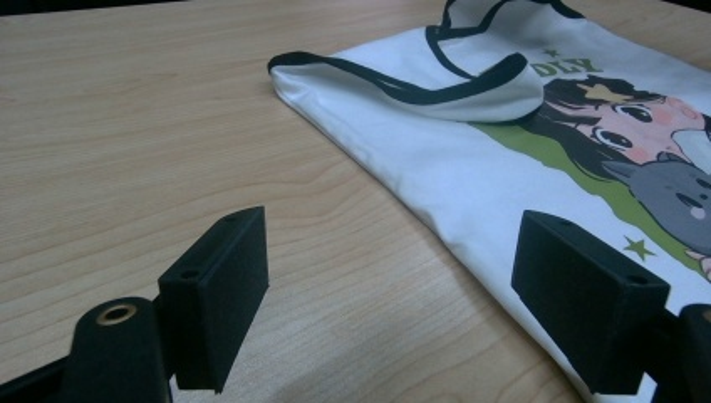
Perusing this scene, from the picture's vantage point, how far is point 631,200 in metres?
0.182

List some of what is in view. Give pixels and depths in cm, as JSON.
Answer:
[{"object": "grey cat", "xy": [671, 188], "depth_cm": 19.1}]

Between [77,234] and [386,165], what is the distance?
146 millimetres

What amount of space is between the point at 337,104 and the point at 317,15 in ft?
0.682

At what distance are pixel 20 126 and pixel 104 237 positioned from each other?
0.124 metres

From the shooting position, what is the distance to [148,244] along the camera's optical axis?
0.507ft

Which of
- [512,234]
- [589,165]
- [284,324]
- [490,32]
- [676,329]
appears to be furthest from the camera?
[490,32]

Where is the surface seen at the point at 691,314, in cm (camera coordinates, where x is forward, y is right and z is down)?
(6.1, 5.7, 1.9)

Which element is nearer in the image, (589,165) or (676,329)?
(676,329)

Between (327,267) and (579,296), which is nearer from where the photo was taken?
(579,296)

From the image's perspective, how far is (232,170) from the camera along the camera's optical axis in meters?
0.193

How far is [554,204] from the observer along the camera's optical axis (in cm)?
17.8

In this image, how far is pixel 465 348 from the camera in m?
0.127

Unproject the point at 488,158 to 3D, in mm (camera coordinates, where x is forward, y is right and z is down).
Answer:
(203, 74, -24)

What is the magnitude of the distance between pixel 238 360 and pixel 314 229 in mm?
63

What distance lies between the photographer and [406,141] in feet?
0.696

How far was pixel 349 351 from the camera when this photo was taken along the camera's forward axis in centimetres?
12.4

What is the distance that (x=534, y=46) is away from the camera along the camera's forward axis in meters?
0.343
